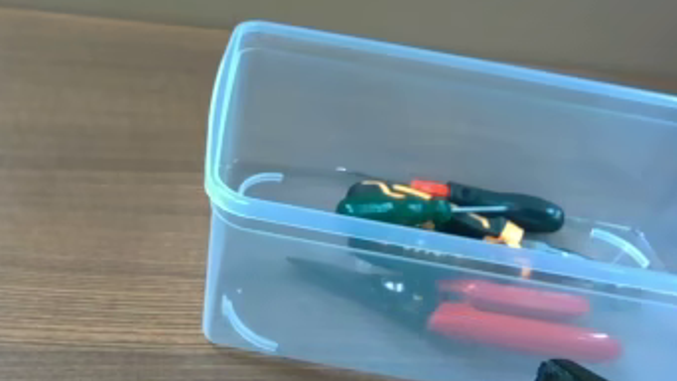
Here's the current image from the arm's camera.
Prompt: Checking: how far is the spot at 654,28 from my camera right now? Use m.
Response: About 0.724 meters.

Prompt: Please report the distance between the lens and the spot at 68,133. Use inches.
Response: About 16.1 inches.

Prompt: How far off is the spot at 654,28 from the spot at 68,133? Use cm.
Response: About 60.9 centimeters.

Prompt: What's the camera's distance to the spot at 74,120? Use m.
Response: About 0.423 meters.

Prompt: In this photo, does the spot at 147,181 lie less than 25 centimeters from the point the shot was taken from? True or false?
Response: False.

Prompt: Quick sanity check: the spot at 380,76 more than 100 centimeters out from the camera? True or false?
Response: False.

